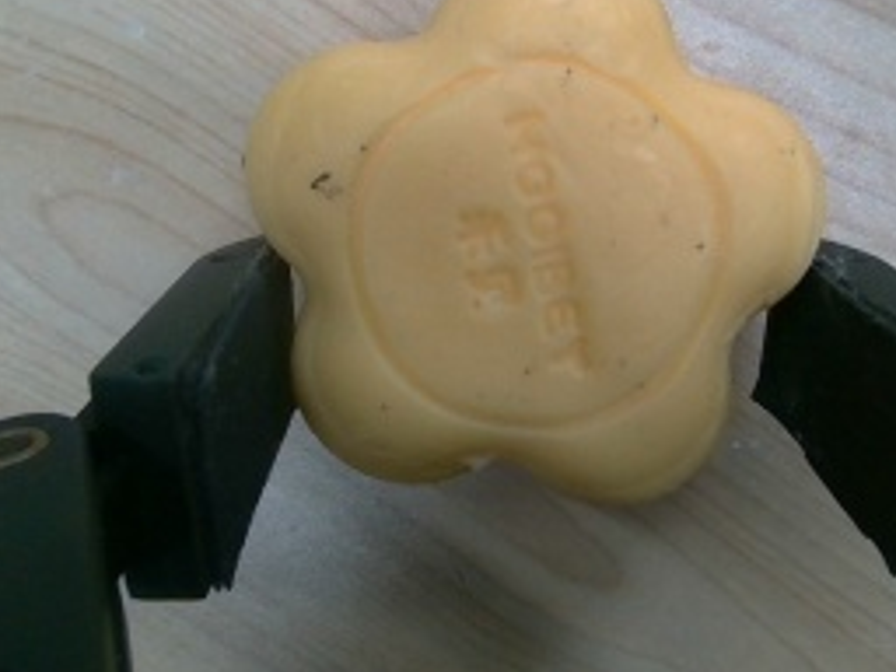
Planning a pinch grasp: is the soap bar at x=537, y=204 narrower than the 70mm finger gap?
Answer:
Yes.
